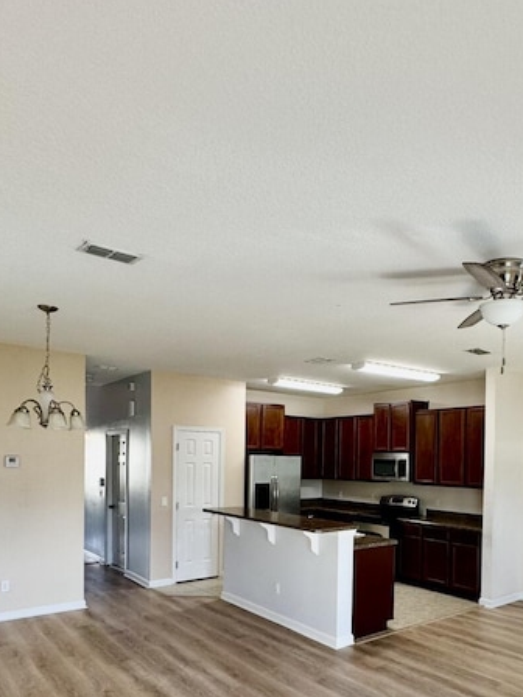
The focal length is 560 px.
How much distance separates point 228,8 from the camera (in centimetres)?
165

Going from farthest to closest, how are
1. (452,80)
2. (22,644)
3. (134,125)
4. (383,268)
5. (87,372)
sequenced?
(87,372), (22,644), (383,268), (134,125), (452,80)

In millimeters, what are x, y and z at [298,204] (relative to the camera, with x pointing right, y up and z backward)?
(182, 589, -2639)

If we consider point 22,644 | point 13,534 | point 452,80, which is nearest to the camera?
point 452,80

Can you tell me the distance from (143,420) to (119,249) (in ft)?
14.7

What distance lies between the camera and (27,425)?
4.71 metres

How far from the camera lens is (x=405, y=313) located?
420cm

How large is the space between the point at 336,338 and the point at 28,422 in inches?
103

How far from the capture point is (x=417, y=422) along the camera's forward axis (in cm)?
769

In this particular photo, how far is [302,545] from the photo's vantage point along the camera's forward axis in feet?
17.3

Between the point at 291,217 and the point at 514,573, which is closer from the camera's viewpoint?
the point at 291,217

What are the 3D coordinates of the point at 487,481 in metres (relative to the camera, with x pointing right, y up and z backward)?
(2.60, -1.52, -6.01)

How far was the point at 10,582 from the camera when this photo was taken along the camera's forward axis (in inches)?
230

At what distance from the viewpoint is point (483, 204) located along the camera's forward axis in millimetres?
2507

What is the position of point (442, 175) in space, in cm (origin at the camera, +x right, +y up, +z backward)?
(72, 65, -231)

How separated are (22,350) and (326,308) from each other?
11.8 feet

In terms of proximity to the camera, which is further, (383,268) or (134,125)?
(383,268)

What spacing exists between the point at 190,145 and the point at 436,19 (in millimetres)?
974

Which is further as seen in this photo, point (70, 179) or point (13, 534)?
point (13, 534)

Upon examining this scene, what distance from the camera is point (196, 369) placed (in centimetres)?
725

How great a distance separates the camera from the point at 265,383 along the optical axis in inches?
314

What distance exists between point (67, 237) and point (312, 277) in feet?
4.32

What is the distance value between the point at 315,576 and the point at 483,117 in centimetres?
428
